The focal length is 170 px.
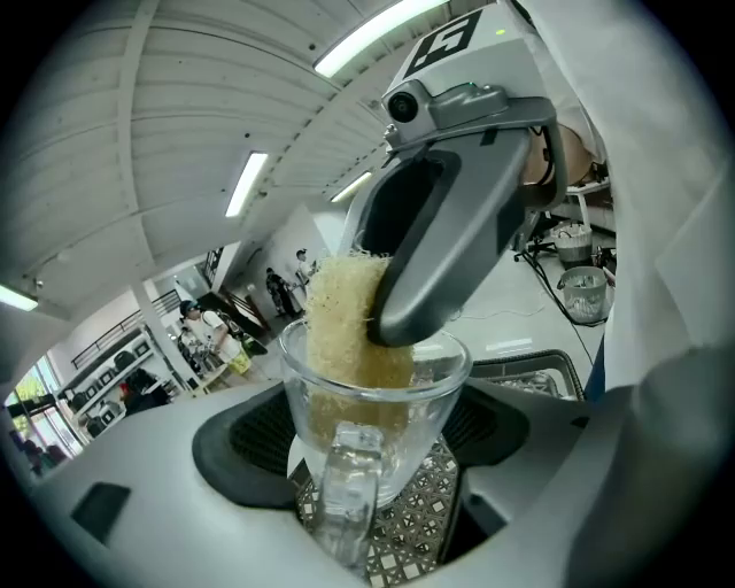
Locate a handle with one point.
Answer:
(349, 488)

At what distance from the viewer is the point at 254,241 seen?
4347 mm

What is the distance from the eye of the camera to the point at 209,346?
1501 millimetres

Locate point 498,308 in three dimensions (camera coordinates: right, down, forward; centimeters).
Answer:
(129.1, 14.4, 148.8)

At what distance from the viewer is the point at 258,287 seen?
220.53 inches

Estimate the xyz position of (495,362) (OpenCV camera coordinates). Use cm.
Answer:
(32.6, 17.7, 37.3)

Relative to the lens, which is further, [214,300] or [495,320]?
[214,300]

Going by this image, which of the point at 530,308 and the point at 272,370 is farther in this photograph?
the point at 272,370

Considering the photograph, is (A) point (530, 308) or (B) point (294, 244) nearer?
(A) point (530, 308)

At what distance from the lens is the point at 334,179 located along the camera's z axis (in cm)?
366.2

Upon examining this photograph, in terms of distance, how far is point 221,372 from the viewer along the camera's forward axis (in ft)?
4.759

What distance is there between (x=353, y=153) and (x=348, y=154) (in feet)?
0.349

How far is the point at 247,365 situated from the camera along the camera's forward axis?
1783 millimetres

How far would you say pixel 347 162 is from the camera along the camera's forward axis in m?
3.162

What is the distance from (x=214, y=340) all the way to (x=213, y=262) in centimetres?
567.3

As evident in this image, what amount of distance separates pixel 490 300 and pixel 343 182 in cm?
400.0

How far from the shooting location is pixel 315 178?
3163mm

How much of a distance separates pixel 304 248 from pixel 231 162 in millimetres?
2746
